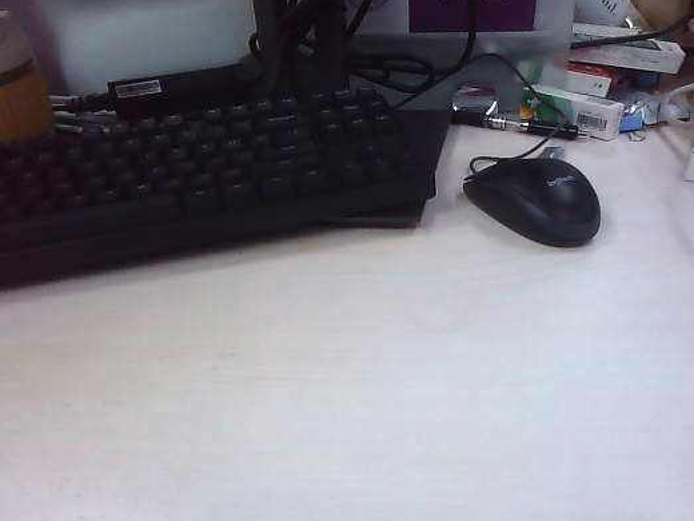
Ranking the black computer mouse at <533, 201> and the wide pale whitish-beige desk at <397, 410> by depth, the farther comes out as the black computer mouse.
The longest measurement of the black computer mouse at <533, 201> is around 3.5 inches.
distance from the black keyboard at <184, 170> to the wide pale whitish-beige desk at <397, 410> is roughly 9.1 inches
